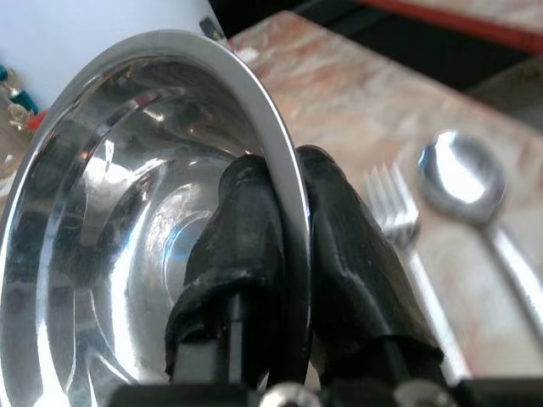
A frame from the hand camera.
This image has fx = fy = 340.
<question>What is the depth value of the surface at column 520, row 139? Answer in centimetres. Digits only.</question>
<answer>19.9</answer>
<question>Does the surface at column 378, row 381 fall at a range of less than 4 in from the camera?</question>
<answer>yes</answer>
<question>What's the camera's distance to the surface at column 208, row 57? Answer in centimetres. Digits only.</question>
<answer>8.6</answer>
